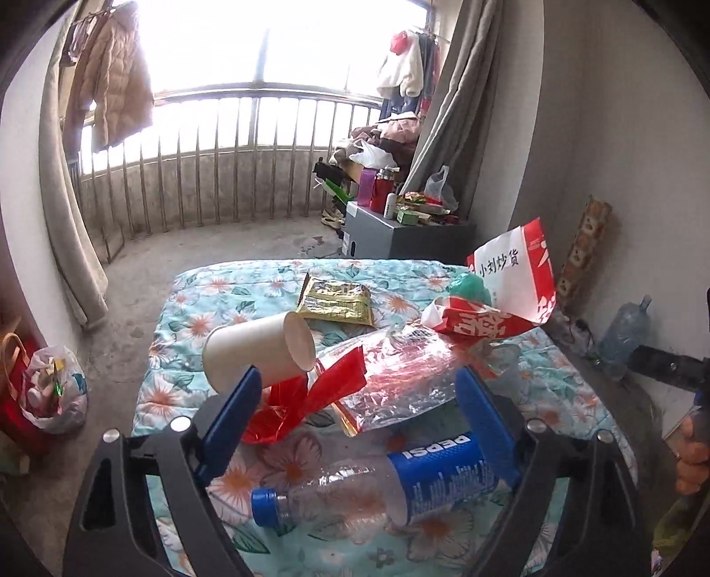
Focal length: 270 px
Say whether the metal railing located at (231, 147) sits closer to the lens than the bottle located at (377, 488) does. nope
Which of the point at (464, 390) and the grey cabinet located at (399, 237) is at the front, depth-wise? the point at (464, 390)
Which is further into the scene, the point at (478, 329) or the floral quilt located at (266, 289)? the floral quilt located at (266, 289)
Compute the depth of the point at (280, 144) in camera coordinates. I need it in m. about 1.828 m
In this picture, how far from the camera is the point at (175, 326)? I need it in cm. about 31.1 cm
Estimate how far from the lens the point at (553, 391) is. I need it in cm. about 30.6 cm
